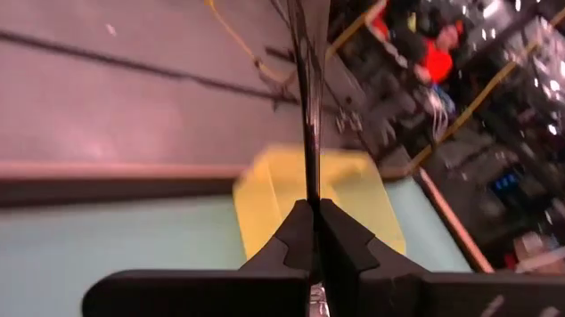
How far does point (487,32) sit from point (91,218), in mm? 3557 mm
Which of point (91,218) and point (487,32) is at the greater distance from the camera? point (487,32)
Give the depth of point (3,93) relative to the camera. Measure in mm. 1094 mm
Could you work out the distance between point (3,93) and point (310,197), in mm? 1479 mm
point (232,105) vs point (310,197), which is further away point (232,105)
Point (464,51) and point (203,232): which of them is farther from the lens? point (464,51)
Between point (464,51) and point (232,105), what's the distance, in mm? 2496 mm
